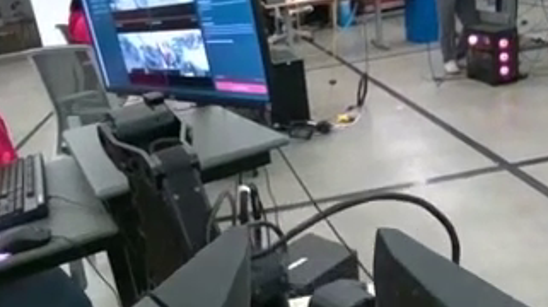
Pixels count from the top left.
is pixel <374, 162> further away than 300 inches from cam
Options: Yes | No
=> No
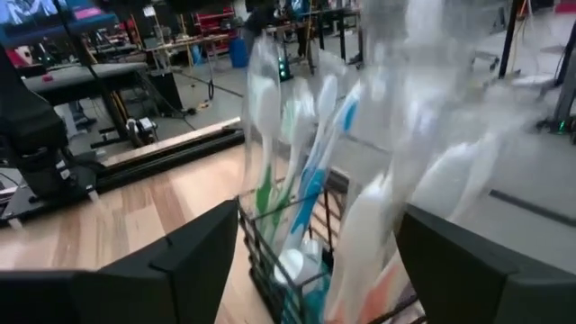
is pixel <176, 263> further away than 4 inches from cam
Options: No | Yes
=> No
